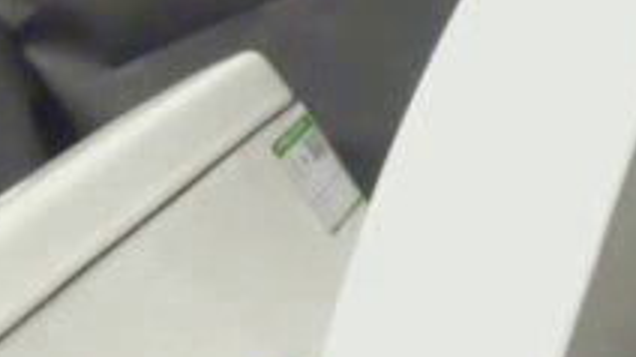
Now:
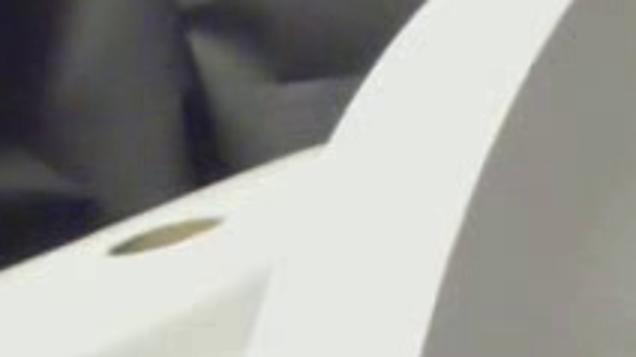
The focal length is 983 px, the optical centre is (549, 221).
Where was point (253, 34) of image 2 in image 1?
[77, 33]
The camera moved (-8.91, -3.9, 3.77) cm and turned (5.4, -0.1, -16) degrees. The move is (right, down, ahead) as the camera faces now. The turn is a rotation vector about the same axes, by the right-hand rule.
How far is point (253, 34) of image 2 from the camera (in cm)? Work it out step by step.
Same point in image 1: (77, 33)
Lens distortion: too large to triangulate
Depth by eye ≈ 61.0 cm
